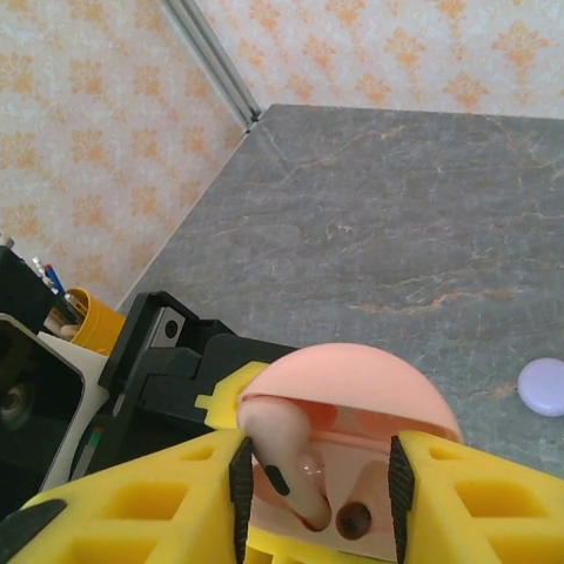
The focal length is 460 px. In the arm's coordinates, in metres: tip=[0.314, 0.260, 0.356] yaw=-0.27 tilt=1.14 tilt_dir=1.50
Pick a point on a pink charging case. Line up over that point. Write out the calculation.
Pink charging case: at (346, 376)
Going straight down, the gripper lands at: (342, 464)
Error right in the image: about 0.007 m
Error up in the image: about 0.013 m
Image right, in the arm's axes = (cos(yaw), sin(yaw)) = (cos(-0.27), sin(-0.27)) = (0.964, -0.267)
Image up, in the arm's axes = (-sin(yaw), cos(yaw)) = (0.267, 0.964)
Move = error right * image right + error up * image up = 0.007 * (0.964, -0.267) + 0.013 * (0.267, 0.964) = (0.010, 0.011) m
Target = tip + move = (0.314, 0.260) + (0.010, 0.011) = (0.324, 0.271) m
Distance to move = sqrt(0.010^2 + 0.011^2) = 0.015 m
Lined up already (within 0.02 m)? 0.015 < 0.02, so yes
